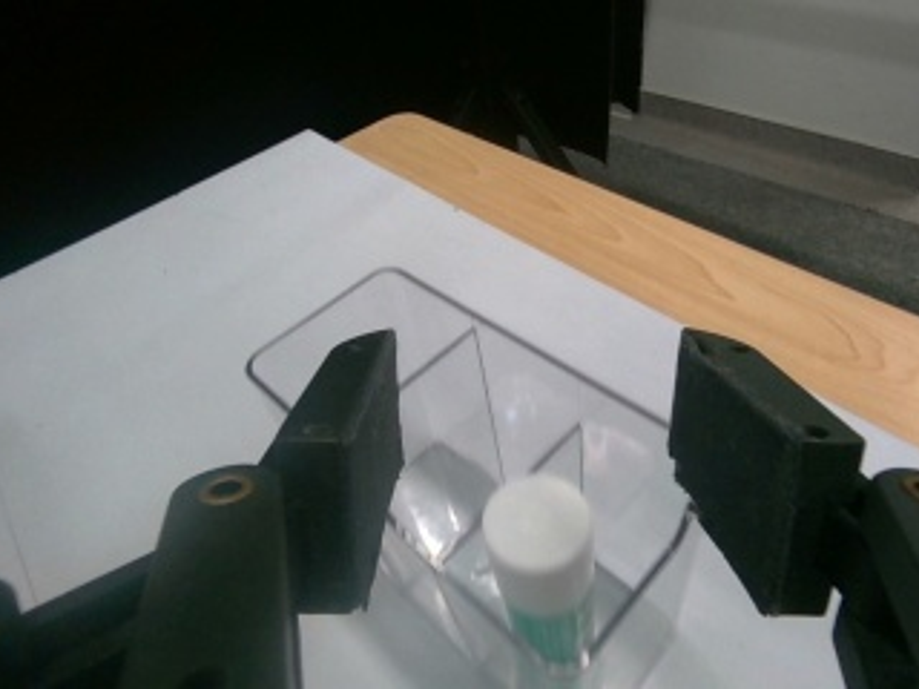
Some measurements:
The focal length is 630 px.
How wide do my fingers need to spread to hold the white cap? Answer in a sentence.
I'd estimate 0.9 inches.
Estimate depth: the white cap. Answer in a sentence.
That's 5.7 inches.
